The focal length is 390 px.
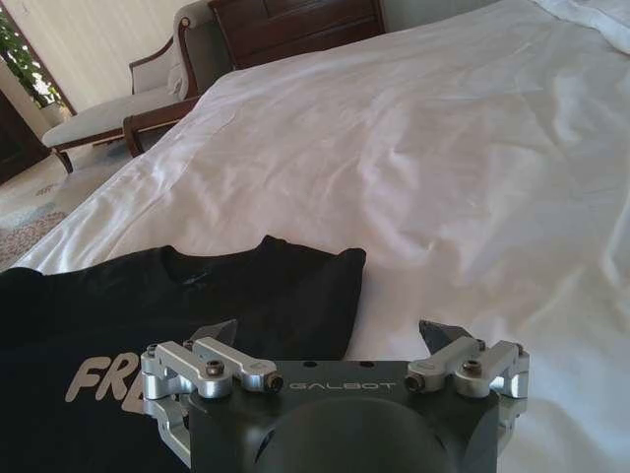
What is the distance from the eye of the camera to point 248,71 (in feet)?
4.60

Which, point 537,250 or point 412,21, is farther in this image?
point 412,21

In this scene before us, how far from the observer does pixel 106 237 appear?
0.66 m

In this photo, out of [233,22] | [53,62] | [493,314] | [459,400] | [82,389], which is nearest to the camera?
[459,400]

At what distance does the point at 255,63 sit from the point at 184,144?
86.35 inches

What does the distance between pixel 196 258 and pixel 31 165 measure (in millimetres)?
4957

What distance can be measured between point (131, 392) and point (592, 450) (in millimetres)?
372

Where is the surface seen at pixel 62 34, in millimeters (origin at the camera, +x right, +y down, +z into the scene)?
(-2280, -1887, 3522)

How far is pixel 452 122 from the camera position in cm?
59.7

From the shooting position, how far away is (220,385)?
0.12 m

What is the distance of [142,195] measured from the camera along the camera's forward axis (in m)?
0.79

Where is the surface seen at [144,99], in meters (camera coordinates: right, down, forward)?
(-1.394, -1.183, 3.225)

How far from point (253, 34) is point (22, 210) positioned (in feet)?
7.64

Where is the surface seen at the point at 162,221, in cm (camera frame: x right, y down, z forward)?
(-24.3, -3.0, 63.6)

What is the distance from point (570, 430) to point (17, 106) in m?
5.62

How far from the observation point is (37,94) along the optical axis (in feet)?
15.34

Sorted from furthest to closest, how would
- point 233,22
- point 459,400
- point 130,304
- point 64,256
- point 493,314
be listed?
1. point 233,22
2. point 64,256
3. point 130,304
4. point 493,314
5. point 459,400

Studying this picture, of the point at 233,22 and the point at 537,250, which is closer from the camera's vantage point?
the point at 537,250

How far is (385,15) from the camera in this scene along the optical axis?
9.008ft

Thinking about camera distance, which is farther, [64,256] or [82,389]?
[64,256]

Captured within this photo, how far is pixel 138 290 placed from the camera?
0.50m

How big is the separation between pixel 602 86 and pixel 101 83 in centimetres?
424.4

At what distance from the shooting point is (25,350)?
17.03 inches
